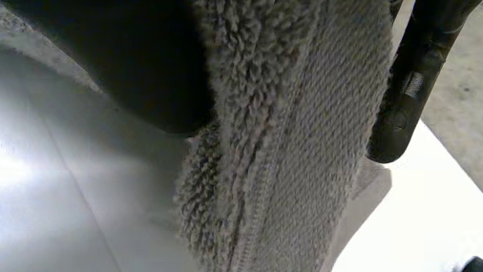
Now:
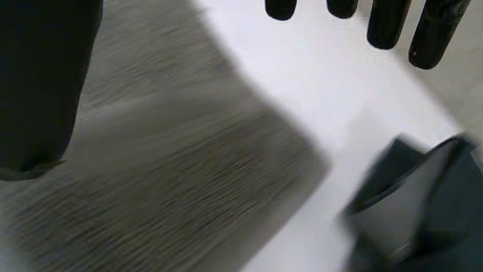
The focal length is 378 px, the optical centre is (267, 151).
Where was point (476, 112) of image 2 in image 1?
out of view
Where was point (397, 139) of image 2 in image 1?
[477, 263]
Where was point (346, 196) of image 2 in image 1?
out of view
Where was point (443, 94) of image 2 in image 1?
out of view
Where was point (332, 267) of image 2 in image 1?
out of view
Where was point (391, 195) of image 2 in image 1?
out of view
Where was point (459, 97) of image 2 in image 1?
out of view
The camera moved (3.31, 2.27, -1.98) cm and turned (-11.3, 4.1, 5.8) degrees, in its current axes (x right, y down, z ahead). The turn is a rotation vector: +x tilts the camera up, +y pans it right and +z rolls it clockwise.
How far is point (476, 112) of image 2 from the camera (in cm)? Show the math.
Match in image 1: out of view, so can't triangulate
Estimated depth ≈ 57.3 cm
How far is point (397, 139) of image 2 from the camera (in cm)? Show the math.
Match in image 1: (477, 263)
Lens distortion: small
Without the rotation = (477, 263) rotated by (11.3, -4.1, -5.8) degrees = (443, 164)
Parallax in x = 443 − 397 = 46 px
Pixels from centre = 443 − 267 = 176 px
Depth = (focal length × move right − pixels from centre × move ahead) ÷ parallax = (378 × 3.31 − 176 × (-1.98)) ÷ 46 = (1251.18 − (-348.48)) ÷ 46 = 1599.66 ÷ 46 = 34.8 cm
